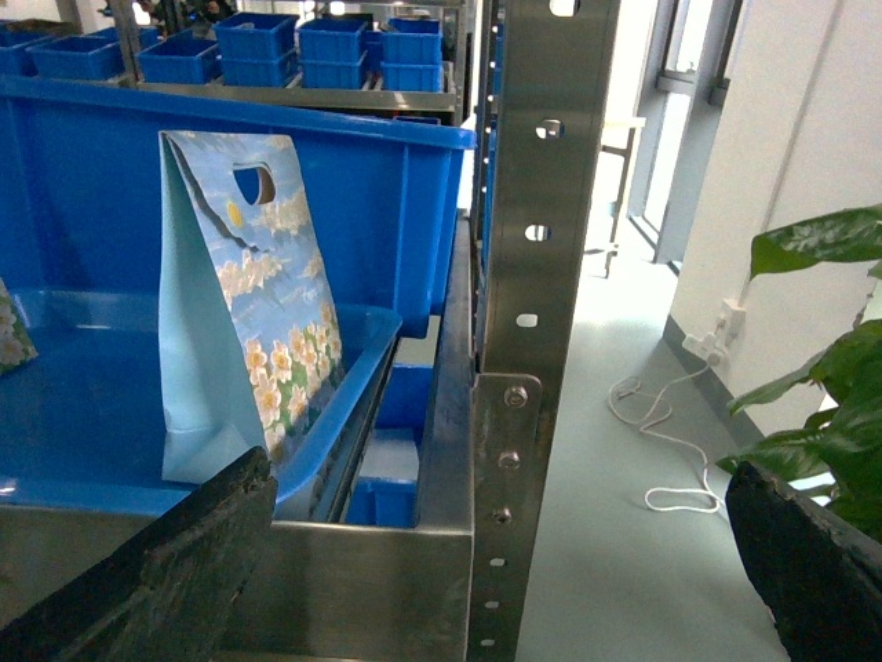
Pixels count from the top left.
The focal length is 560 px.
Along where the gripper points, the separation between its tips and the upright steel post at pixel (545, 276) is 177mm.
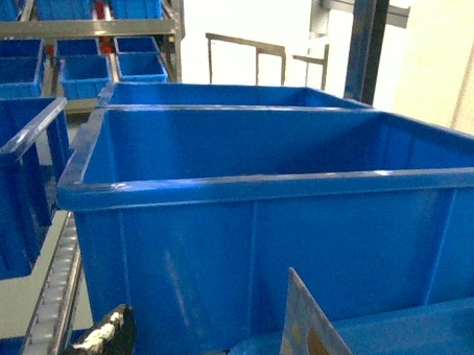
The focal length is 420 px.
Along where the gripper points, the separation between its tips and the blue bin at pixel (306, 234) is 226mm.
